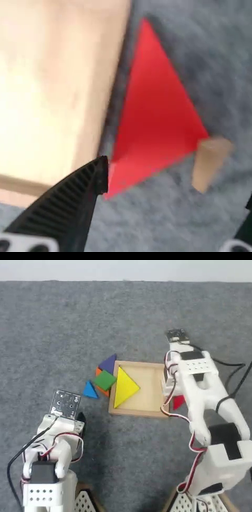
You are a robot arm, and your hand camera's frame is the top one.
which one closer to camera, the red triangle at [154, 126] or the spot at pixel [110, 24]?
The spot at pixel [110, 24]
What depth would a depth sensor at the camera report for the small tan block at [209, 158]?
~13.4 centimetres
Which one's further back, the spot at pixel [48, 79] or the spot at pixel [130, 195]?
The spot at pixel [130, 195]
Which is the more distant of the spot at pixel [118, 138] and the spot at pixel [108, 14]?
The spot at pixel [118, 138]
